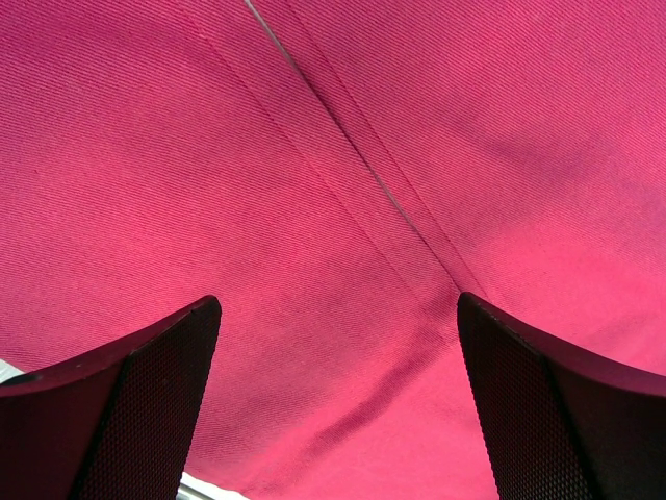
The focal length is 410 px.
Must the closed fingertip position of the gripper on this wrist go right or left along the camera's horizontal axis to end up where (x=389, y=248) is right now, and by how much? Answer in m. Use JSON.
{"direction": "right", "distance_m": 0.030}

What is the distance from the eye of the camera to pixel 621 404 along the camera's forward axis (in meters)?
0.06

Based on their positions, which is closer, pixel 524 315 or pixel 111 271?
pixel 111 271

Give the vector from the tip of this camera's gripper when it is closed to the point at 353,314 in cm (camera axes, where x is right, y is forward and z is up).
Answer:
(1.0, 9.7, -1.9)

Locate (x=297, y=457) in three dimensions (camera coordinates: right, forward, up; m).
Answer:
(-0.031, 0.297, -0.151)

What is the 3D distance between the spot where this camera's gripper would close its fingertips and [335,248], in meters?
0.08

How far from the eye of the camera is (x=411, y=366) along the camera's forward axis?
27.6cm

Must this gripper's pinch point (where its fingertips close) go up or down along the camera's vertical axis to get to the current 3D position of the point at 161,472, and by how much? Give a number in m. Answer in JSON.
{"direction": "down", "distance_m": 0.037}

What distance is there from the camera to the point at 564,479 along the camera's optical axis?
79 mm

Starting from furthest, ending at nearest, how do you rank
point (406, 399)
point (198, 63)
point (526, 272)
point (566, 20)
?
point (406, 399), point (526, 272), point (566, 20), point (198, 63)

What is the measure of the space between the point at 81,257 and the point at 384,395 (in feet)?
0.67

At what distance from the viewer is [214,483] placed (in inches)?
11.40

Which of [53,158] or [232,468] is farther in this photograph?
[232,468]

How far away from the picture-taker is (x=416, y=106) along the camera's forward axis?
0.644ft

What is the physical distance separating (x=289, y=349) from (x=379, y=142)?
0.13m

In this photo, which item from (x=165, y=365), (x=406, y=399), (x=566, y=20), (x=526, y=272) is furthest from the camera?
(x=406, y=399)

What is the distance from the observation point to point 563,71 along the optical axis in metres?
0.20

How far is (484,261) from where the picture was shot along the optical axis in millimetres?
248

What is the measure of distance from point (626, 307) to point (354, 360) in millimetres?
204

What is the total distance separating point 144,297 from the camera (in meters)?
0.21

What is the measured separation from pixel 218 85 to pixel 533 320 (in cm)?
24.5

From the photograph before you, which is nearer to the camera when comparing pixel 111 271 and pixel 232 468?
pixel 111 271

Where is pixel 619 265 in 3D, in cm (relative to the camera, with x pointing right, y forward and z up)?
(18.9, 27.1, -0.9)

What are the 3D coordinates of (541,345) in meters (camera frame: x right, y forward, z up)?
(0.047, 0.094, -0.022)

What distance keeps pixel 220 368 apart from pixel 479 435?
0.22 metres

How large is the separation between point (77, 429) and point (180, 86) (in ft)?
0.47

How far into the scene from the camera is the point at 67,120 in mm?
169
